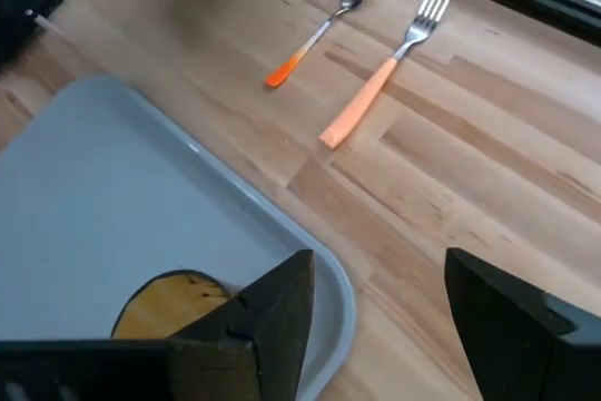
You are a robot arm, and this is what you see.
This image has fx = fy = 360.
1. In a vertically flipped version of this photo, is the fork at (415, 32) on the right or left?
right
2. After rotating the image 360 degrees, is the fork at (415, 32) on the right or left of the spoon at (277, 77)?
right
